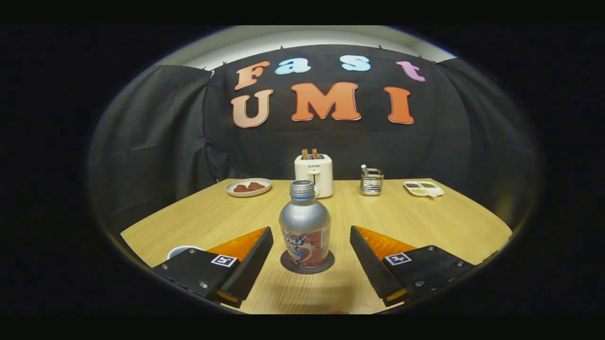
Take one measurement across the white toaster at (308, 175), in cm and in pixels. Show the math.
Real span ≈ 14.7 cm
Edge pixels: (295, 176), (331, 175)
Span in pixels = √((331 − 295)² + (176 − 175)²) = 36 px
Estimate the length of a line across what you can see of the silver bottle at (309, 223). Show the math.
Real span ≈ 7.2 cm
Edge pixels: (279, 223), (330, 223)
Span in pixels = 330 − 279 = 51 px
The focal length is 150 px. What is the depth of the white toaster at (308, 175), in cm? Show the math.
Distance = focal length × real span ÷ span in pixels = 150 × 14.7 ÷ 36 = 61.2 cm
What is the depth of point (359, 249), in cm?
11.3
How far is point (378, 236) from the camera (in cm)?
11.5
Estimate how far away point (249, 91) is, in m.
0.886
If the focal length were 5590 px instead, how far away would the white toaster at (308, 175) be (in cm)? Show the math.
Distance = focal length × real span ÷ span in pixels = 5590 × 14.7 ÷ 36 = 2282.6 cm
